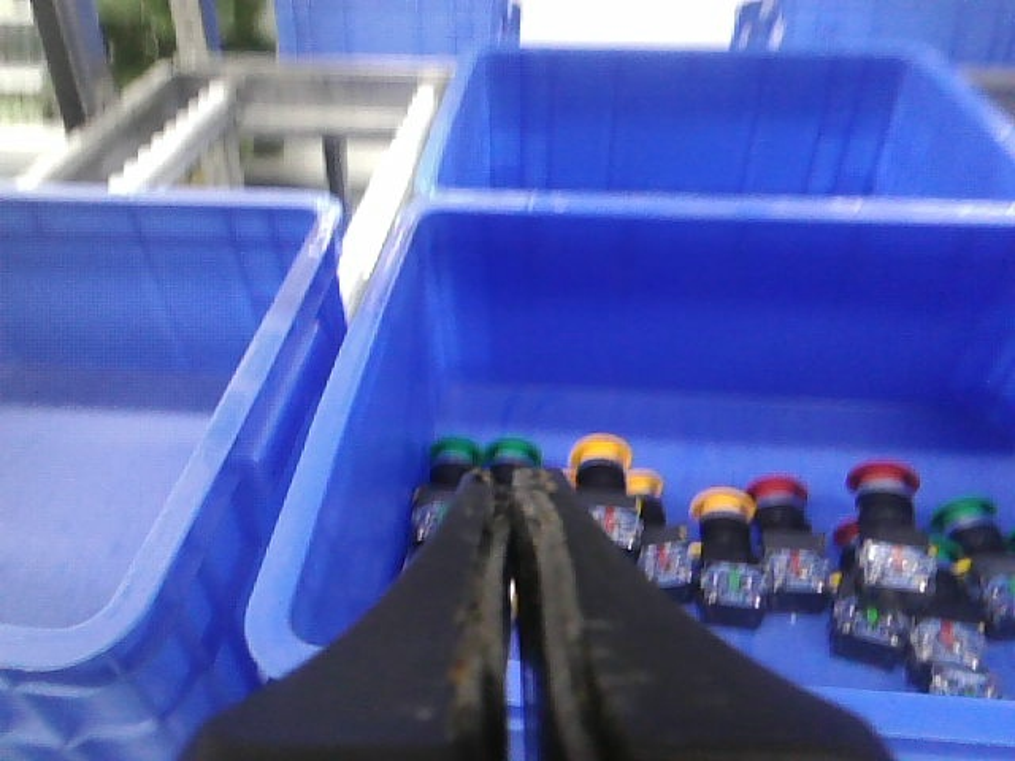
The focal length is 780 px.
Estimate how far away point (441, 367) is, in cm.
56.4
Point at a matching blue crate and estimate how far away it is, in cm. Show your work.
Position in the image: (314, 27)
Endpoints: (278, 27), (517, 27)
Apparent span = 517 - 278 = 239 px
Real span ≈ 41.9 cm
Distance from the camera = focal length * real span / apparent span = 780 * 41.9 / 239 = 136.7 cm
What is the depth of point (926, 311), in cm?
51.3
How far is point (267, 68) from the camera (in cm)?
109.7
